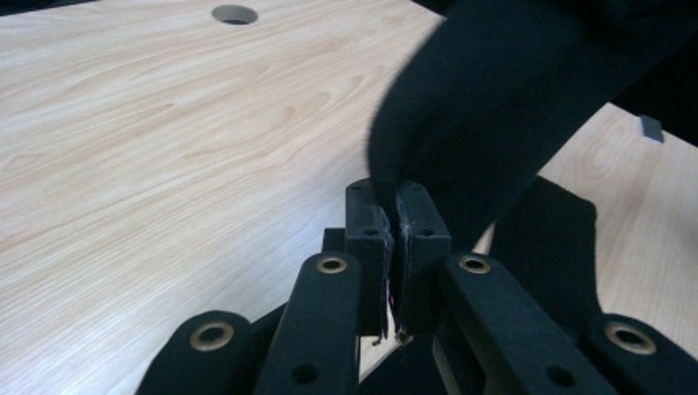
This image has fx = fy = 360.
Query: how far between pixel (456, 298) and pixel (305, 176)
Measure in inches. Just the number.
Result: 7.9
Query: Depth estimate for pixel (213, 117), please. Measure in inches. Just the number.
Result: 11.1
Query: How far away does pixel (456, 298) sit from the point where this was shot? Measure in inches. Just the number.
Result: 2.6
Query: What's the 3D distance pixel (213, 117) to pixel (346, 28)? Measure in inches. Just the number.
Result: 8.8
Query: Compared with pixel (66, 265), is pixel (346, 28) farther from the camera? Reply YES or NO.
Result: YES
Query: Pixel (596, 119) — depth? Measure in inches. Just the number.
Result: 15.4
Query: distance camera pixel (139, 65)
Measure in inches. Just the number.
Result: 12.3
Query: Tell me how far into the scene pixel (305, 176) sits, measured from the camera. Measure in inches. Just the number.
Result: 10.2
